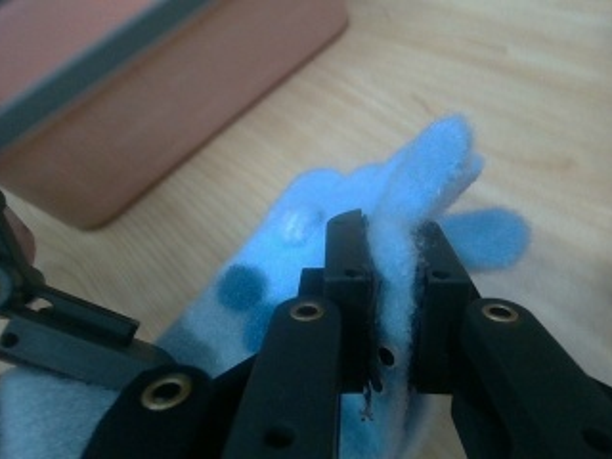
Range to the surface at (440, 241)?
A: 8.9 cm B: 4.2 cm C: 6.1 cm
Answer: A
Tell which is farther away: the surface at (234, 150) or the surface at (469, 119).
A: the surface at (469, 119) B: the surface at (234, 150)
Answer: B
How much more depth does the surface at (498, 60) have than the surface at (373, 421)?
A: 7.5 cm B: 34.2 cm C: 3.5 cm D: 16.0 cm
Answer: D
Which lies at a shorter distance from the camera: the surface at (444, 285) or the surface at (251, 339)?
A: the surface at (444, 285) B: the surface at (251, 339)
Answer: A
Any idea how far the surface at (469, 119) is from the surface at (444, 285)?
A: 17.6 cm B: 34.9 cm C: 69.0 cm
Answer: A
